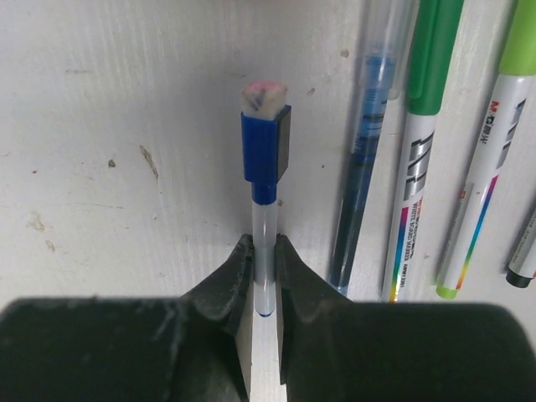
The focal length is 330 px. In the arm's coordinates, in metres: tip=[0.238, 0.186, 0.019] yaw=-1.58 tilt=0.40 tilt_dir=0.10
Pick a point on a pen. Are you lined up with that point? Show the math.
Pen: at (517, 60)
Spot straight below the gripper: (266, 240)
Error right in the image ≈ 0.080 m
Error up in the image ≈ 0.078 m
Image right, in the arm's axes = (cos(yaw), sin(yaw)) = (cos(-1.58), sin(-1.58)) = (-0.009, -1.000)
Image up, in the arm's axes = (-sin(yaw), cos(yaw)) = (1.000, -0.009)
Move = error right × image right + error up × image up = 0.080 × (-0.009, -1.000) + 0.078 × (1.000, -0.009) = (0.077, -0.081) m
New position = tip + move = (0.238, 0.186) + (0.077, -0.081) = (0.315, 0.105) m
Length of the move = √(0.077² + (-0.081)²) = 0.112 m
Lined up (within 0.02 m)? 0.112 ≥ 0.02, so no
